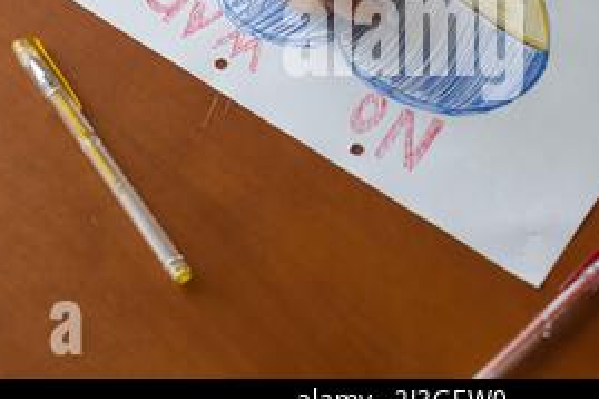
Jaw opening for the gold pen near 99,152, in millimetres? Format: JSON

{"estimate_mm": 9}

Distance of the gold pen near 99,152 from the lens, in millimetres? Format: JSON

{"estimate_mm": 709}

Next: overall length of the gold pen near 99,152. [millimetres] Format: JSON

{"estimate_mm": 144}

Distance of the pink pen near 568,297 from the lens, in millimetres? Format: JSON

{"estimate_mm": 691}

